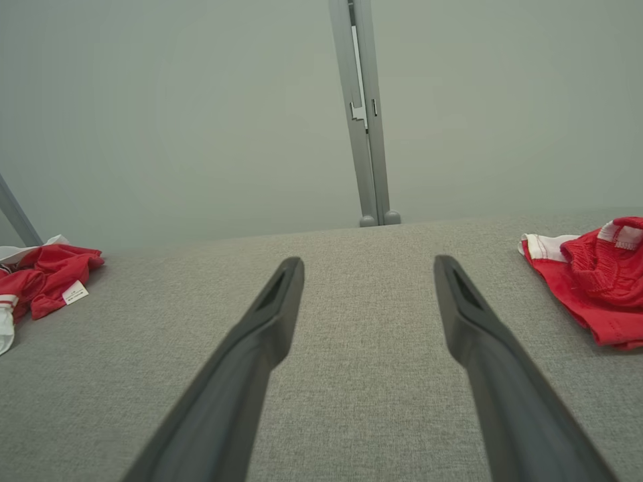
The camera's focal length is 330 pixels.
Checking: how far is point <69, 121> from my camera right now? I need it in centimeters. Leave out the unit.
74.4
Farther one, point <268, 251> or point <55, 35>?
point <55, 35>
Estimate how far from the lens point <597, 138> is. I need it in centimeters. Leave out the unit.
57.0
